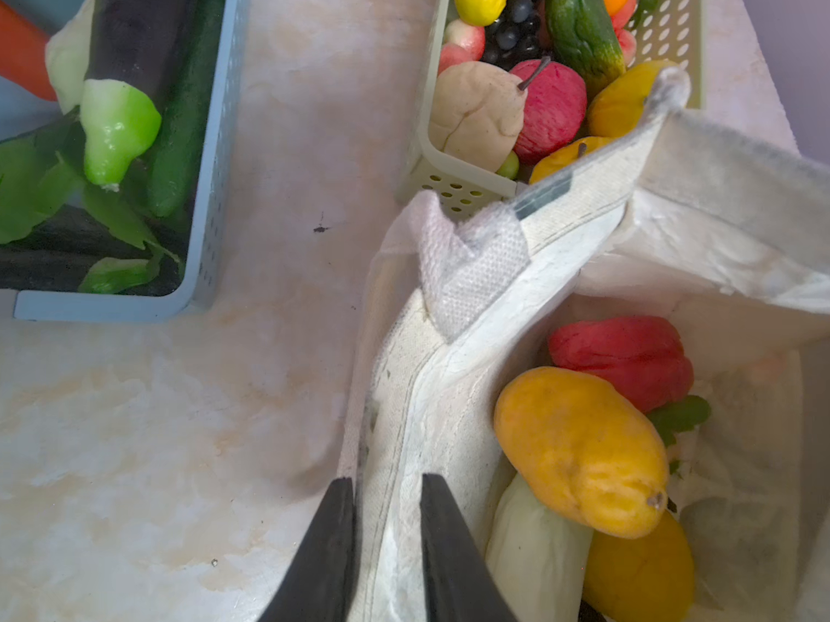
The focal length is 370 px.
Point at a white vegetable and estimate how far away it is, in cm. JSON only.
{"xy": [537, 545], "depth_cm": 16.0}
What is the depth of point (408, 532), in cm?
7.1
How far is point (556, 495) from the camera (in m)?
0.151
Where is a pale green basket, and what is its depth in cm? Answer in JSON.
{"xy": [669, 32], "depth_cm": 31.4}
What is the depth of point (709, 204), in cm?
10.3
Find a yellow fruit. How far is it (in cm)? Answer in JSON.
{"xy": [581, 445], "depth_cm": 14.7}
